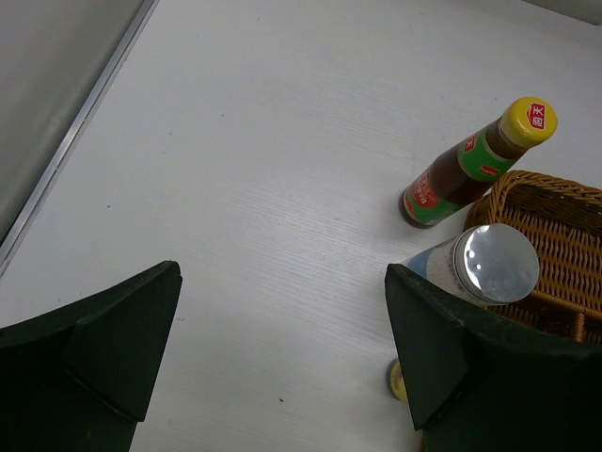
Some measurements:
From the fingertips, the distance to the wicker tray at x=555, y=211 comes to 397 millimetres.
